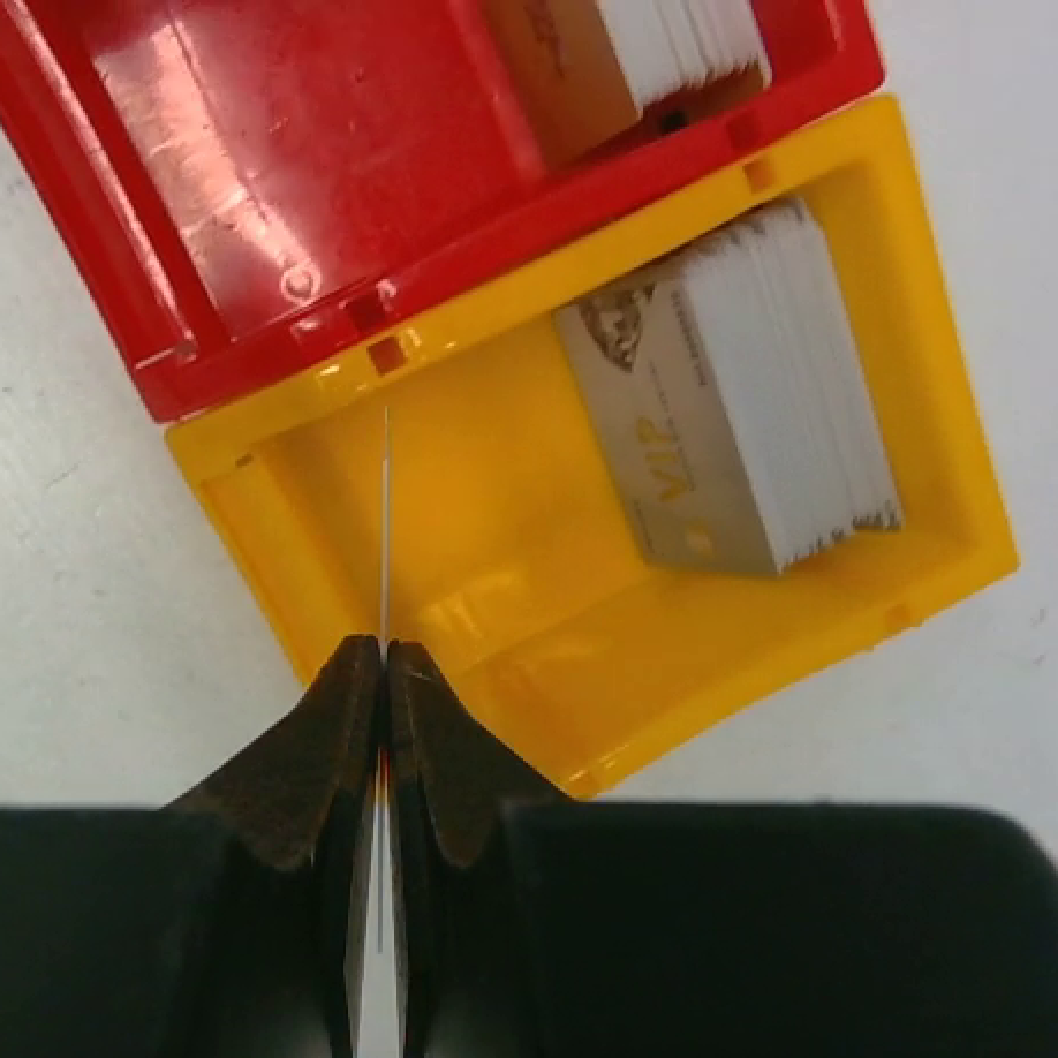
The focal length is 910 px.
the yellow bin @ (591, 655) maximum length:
18cm
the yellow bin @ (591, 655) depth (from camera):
26cm
